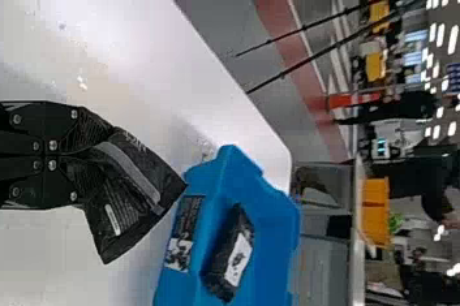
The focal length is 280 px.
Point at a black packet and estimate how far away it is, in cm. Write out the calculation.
Position in the image: (222, 275)
Opposite edges: (214, 294), (247, 218)
Apparent size = √((247 - 214)² + (294 - 218)²) = 83 px
True size ≈ 12.8 cm
Depth = focal length · true size / apparent size = 280 · 12.8 / 83 = 43.2 cm
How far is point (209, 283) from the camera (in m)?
0.401
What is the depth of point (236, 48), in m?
2.142
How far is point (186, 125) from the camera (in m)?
0.402
